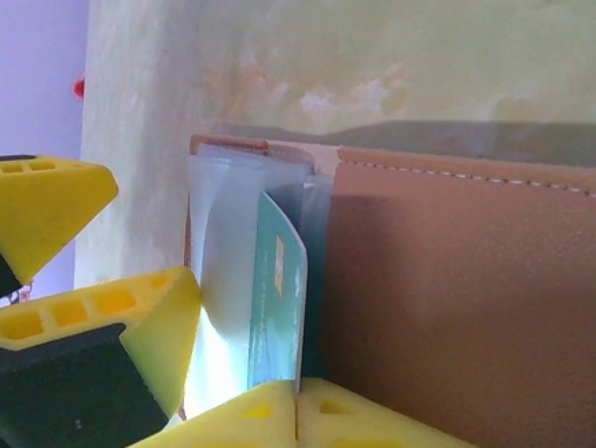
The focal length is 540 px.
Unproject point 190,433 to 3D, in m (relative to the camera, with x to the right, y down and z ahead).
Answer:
(-0.015, 0.028, 0.074)

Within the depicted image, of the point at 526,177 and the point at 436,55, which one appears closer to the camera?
the point at 526,177

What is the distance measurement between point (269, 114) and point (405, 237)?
0.078m

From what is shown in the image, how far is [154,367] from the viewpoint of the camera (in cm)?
14.2

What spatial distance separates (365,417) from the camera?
0.254 feet

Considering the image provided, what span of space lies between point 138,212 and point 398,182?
246 millimetres

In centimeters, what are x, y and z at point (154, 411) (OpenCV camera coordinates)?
(-3.9, 5.0, 14.5)

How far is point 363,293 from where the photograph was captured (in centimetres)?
9.6

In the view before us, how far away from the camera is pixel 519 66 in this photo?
0.250ft

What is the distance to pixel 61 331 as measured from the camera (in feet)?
0.430

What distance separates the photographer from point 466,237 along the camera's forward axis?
74mm

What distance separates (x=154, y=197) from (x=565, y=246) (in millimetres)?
234

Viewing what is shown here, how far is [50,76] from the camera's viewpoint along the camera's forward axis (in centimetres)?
64.3

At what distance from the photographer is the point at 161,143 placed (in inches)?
10.33

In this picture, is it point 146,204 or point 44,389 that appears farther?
point 146,204

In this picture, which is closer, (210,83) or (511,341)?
(511,341)

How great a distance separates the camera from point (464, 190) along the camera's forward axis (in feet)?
0.245

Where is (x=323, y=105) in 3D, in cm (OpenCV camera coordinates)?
(0.6, -2.8, 12.5)

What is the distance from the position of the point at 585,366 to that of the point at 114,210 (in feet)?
1.167

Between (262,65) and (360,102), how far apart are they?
5.5cm

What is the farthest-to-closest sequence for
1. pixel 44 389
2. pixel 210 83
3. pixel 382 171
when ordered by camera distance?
pixel 210 83 > pixel 44 389 > pixel 382 171

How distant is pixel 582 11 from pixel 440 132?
2.9 centimetres

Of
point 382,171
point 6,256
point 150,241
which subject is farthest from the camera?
point 150,241
